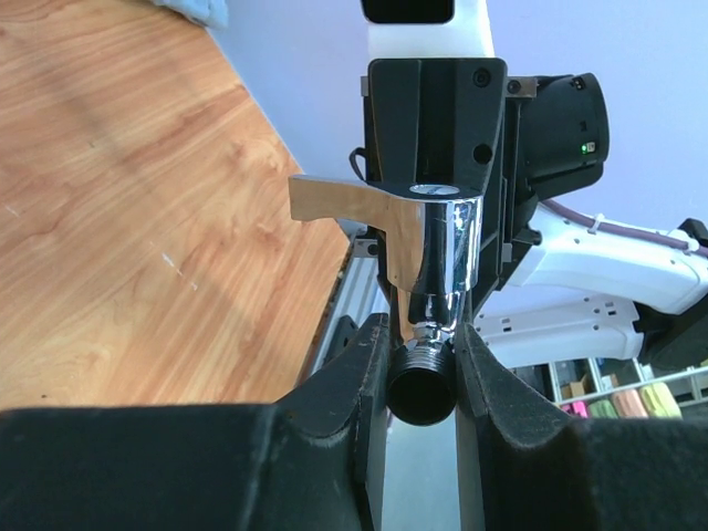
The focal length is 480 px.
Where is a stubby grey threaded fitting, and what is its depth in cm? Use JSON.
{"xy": [422, 371], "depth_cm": 12.2}
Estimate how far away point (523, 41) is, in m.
0.615
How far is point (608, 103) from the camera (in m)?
0.649
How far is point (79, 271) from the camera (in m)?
0.327
